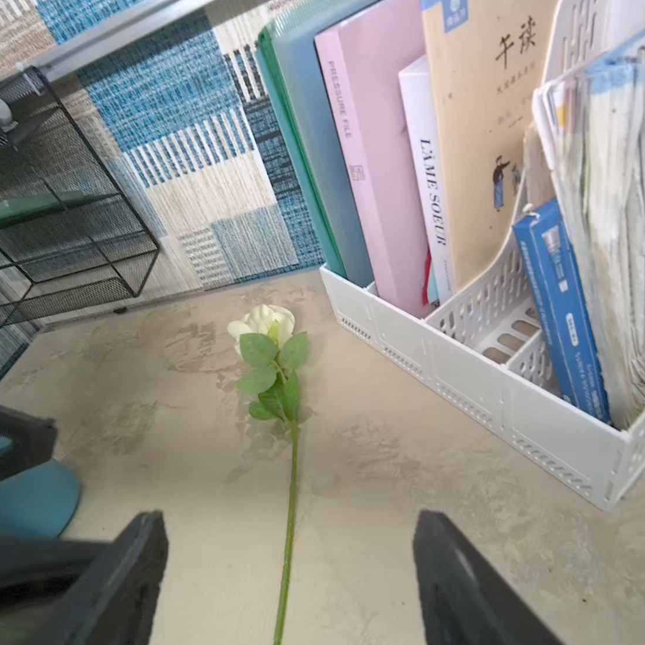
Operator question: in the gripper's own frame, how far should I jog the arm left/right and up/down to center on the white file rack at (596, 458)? right: 20.7 cm / down: 11.3 cm
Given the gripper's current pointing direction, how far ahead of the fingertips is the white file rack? 13.7 cm
